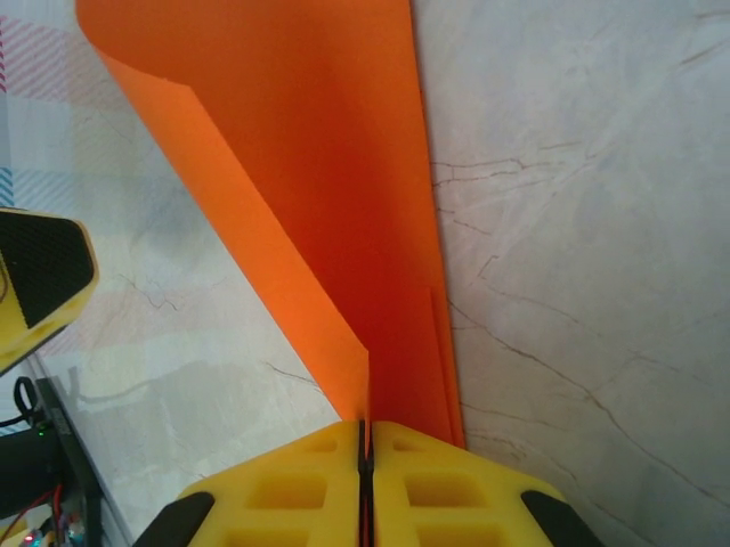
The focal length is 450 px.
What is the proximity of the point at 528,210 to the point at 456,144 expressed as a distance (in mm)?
18

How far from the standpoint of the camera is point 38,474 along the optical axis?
1.135 ft

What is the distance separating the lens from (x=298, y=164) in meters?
0.083

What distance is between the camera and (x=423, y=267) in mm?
82

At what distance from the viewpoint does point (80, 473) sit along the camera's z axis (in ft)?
1.049

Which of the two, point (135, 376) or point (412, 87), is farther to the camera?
point (135, 376)

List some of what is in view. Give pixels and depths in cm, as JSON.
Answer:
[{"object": "sheet", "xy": [331, 171], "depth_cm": 8.4}]

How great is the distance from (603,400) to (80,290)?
0.360 feet

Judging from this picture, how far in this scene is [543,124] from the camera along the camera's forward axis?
0.068m

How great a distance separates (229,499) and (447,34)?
0.270ft

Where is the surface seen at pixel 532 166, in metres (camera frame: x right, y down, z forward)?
(0.027, -0.017, 0.069)

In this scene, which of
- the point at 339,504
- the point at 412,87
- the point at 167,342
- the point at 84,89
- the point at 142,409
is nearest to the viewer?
the point at 339,504

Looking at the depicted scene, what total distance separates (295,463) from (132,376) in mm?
195

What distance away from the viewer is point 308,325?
9.6 centimetres

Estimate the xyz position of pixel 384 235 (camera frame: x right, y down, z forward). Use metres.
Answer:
(0.005, -0.007, 0.083)

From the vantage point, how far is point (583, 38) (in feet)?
0.205

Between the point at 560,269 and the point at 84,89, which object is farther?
the point at 84,89

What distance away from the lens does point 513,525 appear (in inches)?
2.14
